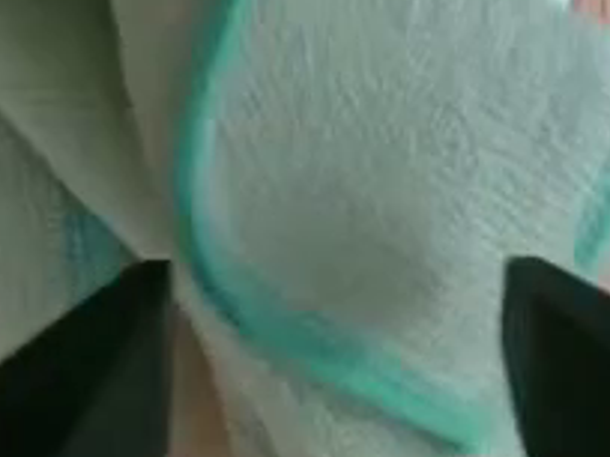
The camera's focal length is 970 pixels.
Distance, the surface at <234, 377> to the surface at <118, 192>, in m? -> Approximately 0.032 m.
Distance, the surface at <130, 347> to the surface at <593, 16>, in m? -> Approximately 0.144 m.
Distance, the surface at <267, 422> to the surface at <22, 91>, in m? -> Approximately 0.058 m.
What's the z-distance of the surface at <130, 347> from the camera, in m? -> Approximately 0.081 m.
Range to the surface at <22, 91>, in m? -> Approximately 0.138 m.
